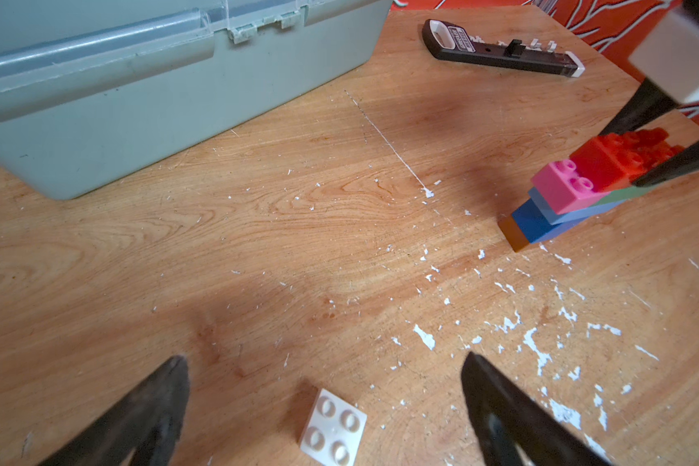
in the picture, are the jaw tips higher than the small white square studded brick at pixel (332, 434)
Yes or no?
Yes.
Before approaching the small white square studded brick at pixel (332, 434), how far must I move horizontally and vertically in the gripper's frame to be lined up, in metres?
right by 0.006, then down by 0.097
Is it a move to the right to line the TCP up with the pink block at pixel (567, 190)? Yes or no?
Yes.
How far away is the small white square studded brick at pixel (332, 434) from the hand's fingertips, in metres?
0.101
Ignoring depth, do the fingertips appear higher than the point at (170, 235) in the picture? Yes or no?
No.
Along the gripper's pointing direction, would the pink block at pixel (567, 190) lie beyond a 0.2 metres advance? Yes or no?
No.
